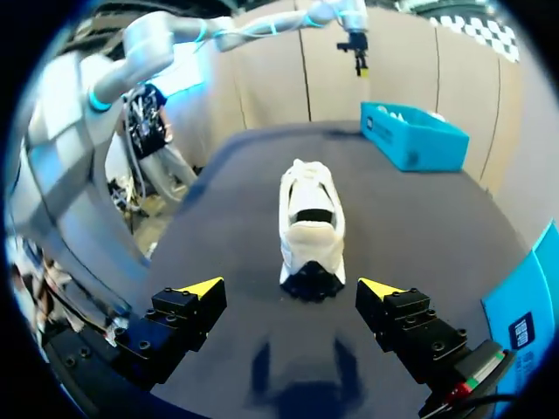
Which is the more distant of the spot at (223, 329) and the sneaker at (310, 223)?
the spot at (223, 329)
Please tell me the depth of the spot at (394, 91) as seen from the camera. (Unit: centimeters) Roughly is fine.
133 cm
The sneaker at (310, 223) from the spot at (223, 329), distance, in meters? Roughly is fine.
0.20 m
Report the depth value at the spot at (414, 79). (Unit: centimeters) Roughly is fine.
115 cm
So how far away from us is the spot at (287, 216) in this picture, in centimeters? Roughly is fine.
24 cm
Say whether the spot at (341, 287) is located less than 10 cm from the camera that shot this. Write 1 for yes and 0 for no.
0
